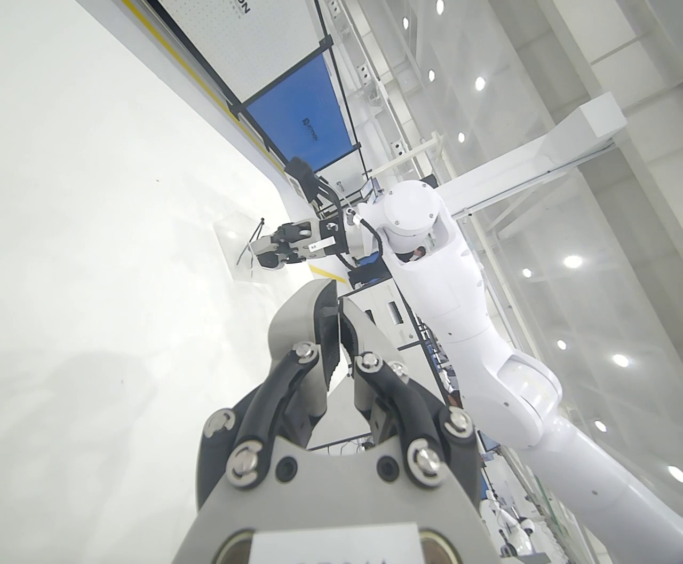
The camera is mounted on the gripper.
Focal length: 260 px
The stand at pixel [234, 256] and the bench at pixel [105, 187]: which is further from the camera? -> The stand
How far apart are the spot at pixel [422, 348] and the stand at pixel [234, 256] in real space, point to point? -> 0.95m
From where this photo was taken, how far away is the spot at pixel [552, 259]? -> 3.39m
